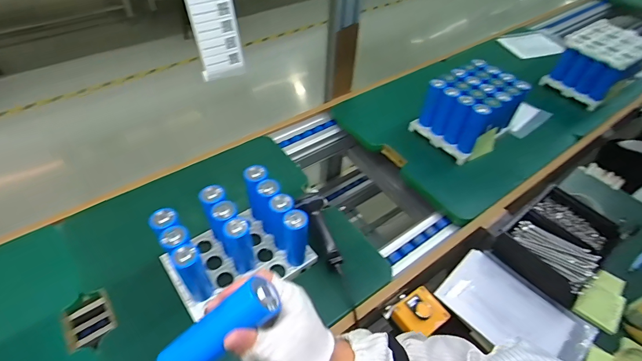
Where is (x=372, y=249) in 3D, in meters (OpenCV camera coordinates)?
(0.102, 0.137, 0.710)

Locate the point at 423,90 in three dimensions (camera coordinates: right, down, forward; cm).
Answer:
(26.0, -22.9, 90.2)

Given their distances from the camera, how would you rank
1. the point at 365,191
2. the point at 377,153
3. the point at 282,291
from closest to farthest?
1. the point at 282,291
2. the point at 377,153
3. the point at 365,191

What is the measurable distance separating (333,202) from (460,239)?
0.653 metres

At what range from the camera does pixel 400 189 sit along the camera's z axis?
1.013 m

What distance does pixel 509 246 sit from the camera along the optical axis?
72.6cm

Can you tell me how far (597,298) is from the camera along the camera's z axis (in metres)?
0.700

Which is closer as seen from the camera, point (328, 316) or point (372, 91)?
point (328, 316)

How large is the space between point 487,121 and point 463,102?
0.230 ft

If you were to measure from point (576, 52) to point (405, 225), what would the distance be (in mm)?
729

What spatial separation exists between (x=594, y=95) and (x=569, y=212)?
0.414m

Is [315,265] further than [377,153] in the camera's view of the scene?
No

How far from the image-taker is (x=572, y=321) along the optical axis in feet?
2.187

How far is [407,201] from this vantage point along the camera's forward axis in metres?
0.953

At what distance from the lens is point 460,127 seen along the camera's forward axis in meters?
0.874

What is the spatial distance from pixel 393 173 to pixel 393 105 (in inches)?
7.53

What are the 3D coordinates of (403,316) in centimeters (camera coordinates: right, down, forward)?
(14.7, 24.3, 63.3)

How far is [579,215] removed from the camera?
76.4 cm

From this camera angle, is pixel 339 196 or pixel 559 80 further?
pixel 339 196

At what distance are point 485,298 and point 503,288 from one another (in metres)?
0.045

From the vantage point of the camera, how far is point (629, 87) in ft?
3.058

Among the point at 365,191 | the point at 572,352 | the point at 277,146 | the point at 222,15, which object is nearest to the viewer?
the point at 222,15

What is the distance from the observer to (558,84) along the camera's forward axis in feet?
3.492
